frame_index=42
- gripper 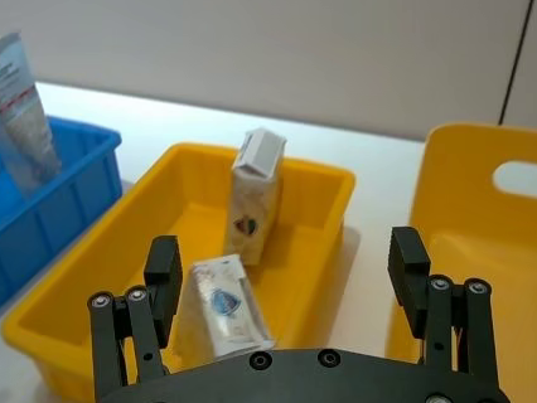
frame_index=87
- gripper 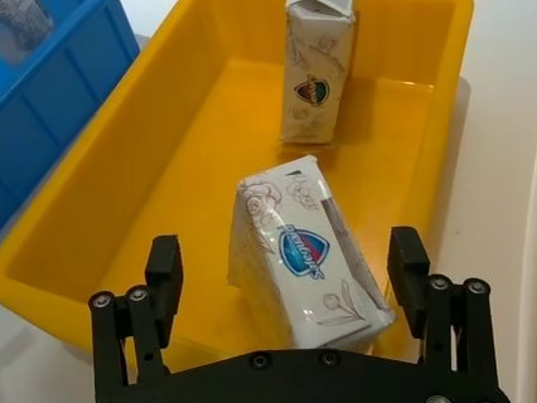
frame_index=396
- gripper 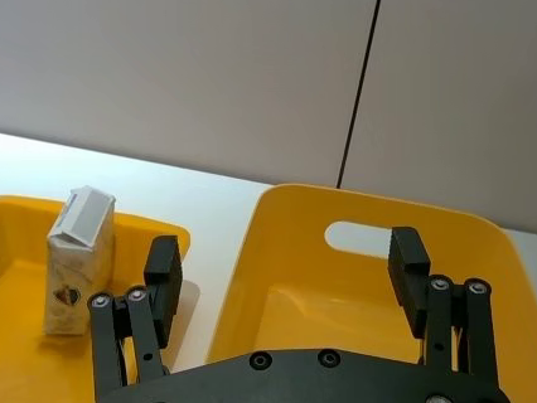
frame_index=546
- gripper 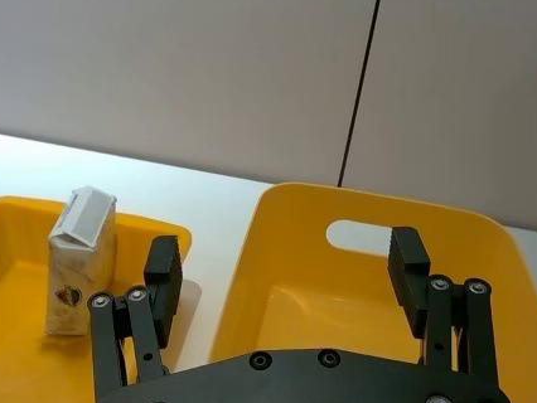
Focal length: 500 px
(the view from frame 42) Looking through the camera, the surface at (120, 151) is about 60.2 centimetres away.
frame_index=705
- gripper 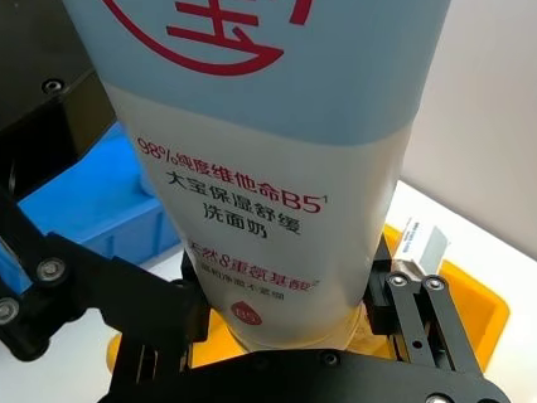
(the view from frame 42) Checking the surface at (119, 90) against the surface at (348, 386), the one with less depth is the surface at (348, 386).
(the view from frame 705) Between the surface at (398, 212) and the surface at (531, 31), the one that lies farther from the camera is the surface at (398, 212).
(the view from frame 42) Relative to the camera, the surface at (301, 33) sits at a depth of 56.8 centimetres.
